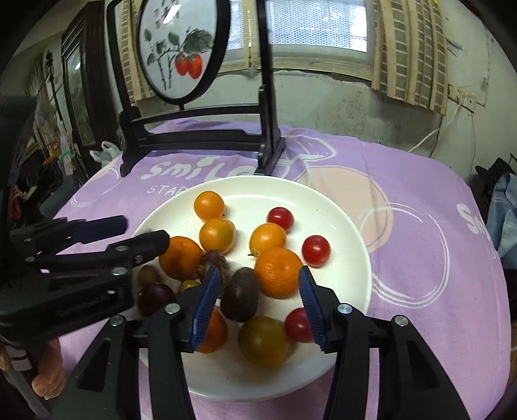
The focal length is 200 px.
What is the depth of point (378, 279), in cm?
17.2
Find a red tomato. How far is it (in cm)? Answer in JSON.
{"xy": [316, 247], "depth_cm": 18.2}
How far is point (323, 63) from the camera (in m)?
0.61
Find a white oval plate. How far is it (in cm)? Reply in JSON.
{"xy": [221, 375], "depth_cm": 12.1}
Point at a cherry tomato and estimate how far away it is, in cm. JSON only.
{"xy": [280, 216], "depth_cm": 21.3}
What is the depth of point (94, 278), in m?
0.06
